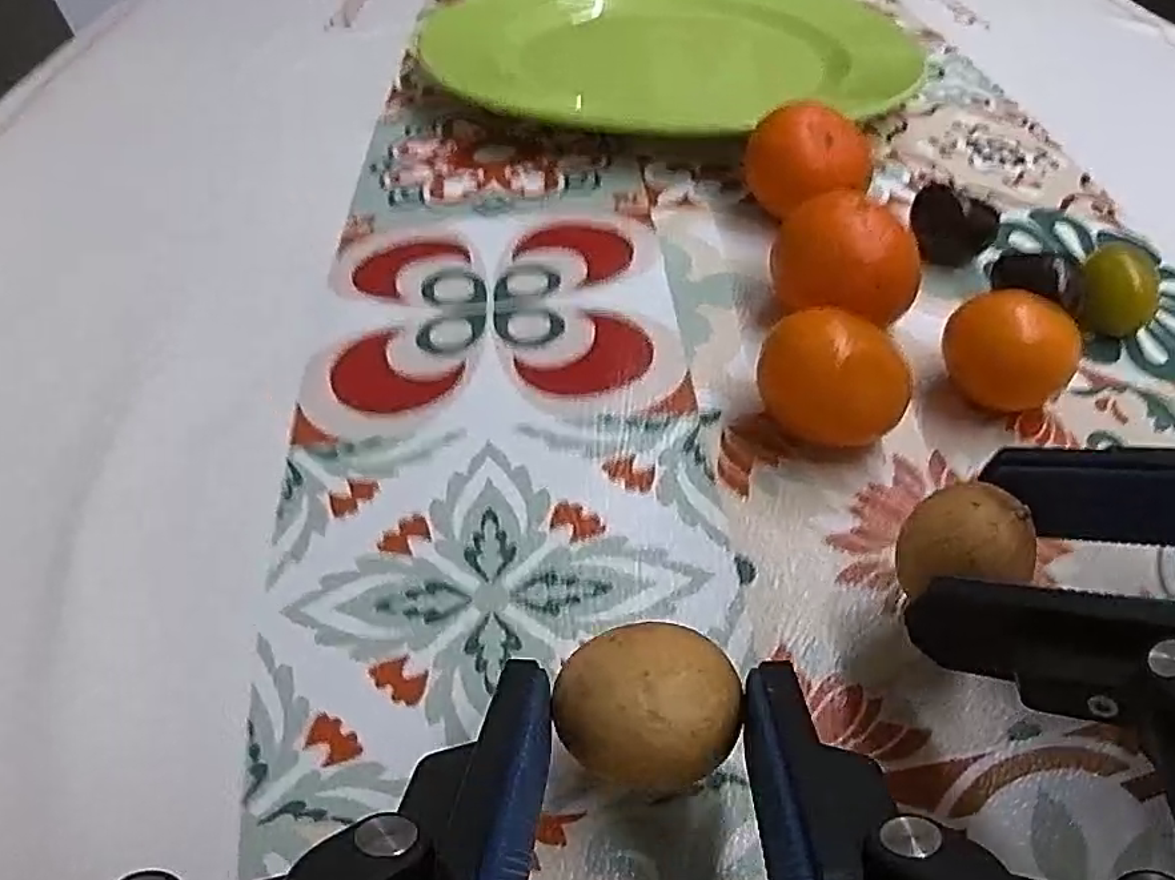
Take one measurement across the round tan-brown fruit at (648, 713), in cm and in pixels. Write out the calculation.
Actual span ≈ 2.7 cm
Opposite edges: (648, 622), (648, 798)
Apparent span = 798 - 622 = 176 px
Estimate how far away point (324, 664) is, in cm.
14.7
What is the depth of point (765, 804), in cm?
9.9
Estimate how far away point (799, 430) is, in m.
0.175
